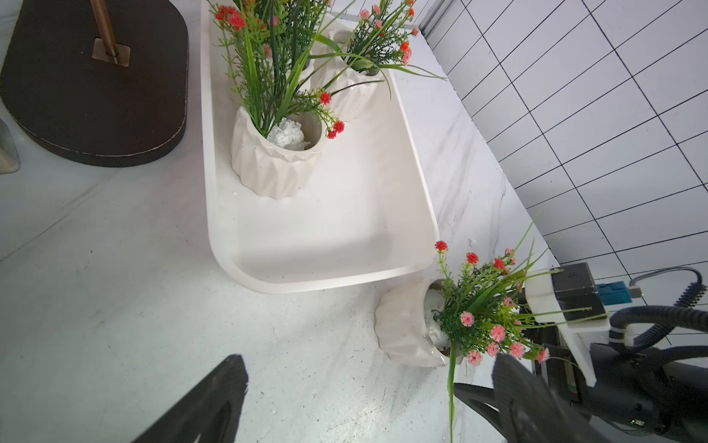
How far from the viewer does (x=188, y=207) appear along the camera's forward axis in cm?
25.8

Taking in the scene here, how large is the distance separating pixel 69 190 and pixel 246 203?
135 mm

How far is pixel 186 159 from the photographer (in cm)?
27.3

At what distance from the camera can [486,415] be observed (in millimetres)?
236

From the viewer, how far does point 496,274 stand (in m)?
0.215

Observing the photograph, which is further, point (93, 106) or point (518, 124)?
point (518, 124)

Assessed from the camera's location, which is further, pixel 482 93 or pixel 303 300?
pixel 482 93

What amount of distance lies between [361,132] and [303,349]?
0.991ft

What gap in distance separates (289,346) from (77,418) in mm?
147

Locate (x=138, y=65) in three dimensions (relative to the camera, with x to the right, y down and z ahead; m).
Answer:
(-0.218, -0.149, 0.267)

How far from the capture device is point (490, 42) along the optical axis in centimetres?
61.3

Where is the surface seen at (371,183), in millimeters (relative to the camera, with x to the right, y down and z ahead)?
(28, -54, 387)

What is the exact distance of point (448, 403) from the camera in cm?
32.8

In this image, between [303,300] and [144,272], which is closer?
[144,272]

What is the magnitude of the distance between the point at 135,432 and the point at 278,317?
4.78 inches

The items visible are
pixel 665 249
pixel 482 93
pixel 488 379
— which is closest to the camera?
pixel 488 379

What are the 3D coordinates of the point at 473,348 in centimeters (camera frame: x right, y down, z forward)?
(9.9, 9.8, 21.0)

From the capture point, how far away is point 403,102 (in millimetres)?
508

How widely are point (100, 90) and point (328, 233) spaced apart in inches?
9.88

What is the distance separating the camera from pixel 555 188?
1.972 feet

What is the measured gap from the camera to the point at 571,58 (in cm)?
51.1

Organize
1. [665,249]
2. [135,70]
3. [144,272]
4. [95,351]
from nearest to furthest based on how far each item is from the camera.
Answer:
[95,351] → [144,272] → [135,70] → [665,249]

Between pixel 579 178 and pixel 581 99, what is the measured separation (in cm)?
15.8
